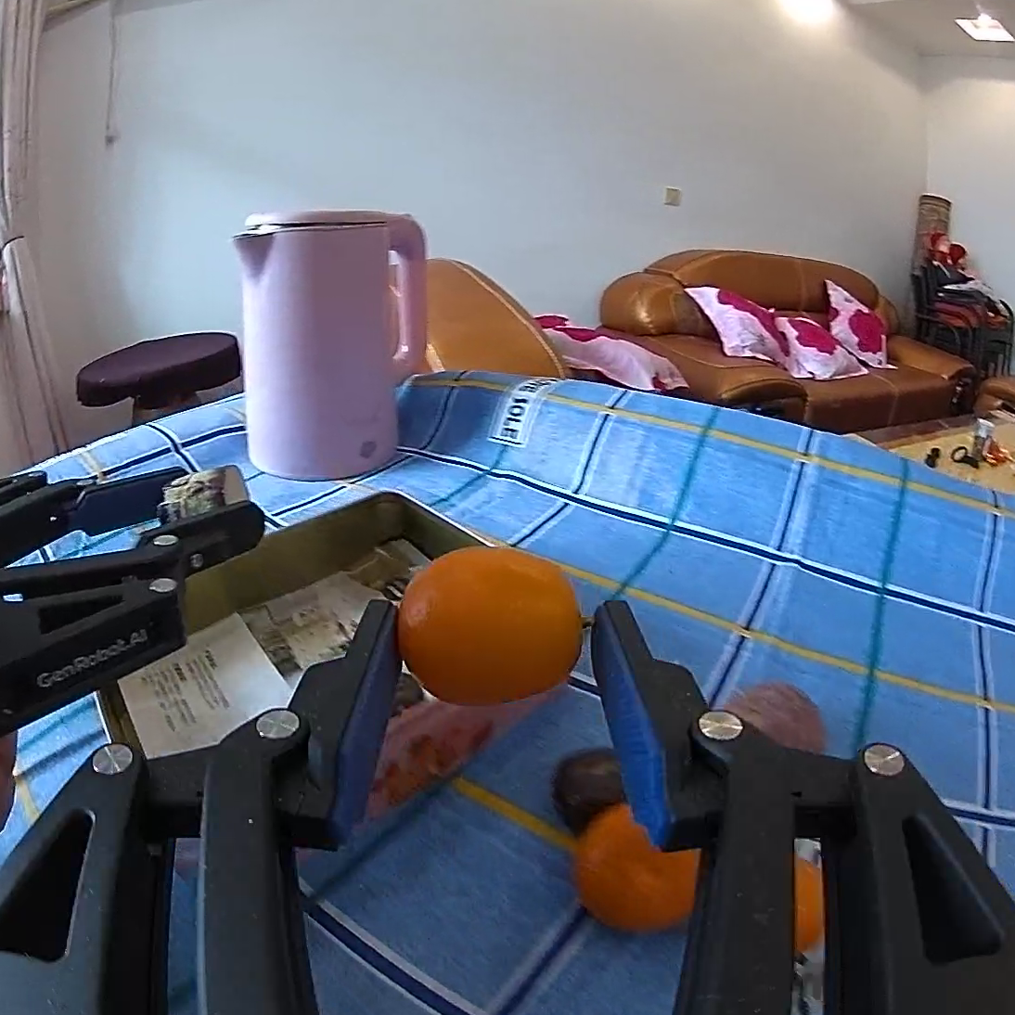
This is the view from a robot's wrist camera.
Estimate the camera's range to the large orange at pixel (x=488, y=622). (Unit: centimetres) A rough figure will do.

approximately 11 centimetres

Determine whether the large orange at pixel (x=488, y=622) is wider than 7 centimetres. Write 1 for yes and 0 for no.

0

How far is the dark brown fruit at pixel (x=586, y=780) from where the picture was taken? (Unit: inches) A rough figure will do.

approximately 7 inches

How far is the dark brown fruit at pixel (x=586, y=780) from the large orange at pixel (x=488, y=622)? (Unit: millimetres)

approximately 120 millimetres

